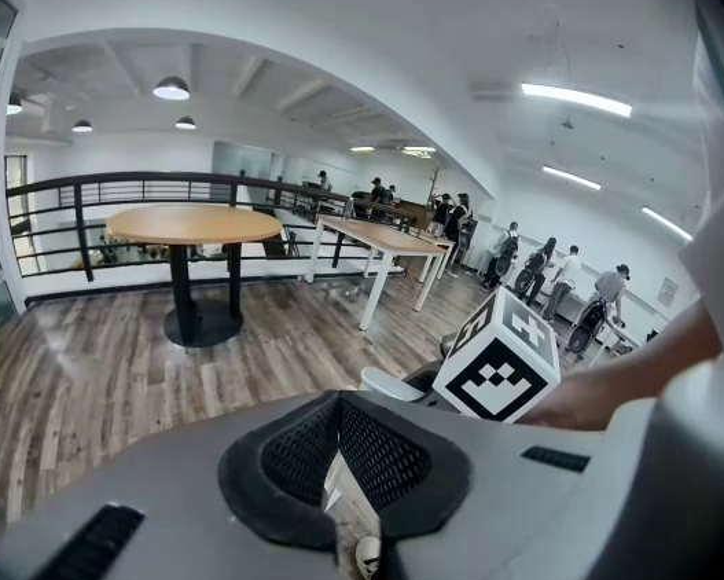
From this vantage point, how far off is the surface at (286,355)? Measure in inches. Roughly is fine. 48 inches.
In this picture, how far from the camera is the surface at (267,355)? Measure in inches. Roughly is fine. 46 inches.
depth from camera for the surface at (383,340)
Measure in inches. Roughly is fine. 66 inches.
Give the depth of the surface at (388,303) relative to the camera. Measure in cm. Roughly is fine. 234 centimeters.
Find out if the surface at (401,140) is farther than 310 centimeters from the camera Yep.
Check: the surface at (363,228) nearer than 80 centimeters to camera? Nope.
